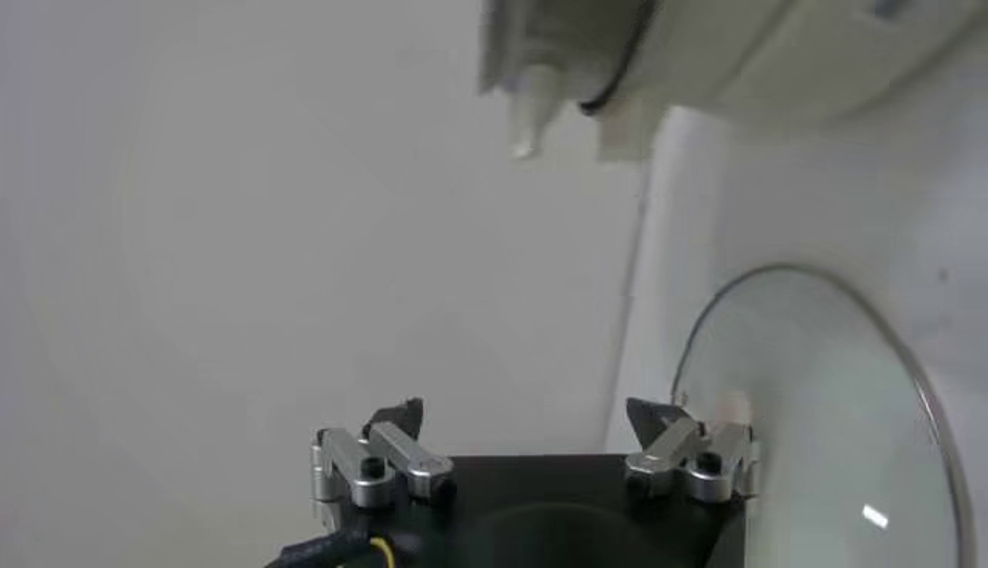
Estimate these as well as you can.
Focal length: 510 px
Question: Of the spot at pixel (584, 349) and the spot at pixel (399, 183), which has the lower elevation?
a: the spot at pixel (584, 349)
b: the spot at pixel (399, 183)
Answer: a: the spot at pixel (584, 349)

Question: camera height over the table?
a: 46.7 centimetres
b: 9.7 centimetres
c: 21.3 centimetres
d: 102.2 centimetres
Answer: c: 21.3 centimetres

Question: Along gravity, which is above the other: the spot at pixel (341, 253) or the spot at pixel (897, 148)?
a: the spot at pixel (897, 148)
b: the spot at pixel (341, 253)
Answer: b: the spot at pixel (341, 253)

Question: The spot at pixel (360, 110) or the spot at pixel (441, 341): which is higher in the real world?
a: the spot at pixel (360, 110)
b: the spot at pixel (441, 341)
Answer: a: the spot at pixel (360, 110)

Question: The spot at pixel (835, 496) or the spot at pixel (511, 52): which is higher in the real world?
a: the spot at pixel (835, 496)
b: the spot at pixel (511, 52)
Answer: b: the spot at pixel (511, 52)

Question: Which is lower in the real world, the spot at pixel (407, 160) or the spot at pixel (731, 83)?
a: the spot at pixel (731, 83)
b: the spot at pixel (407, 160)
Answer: a: the spot at pixel (731, 83)

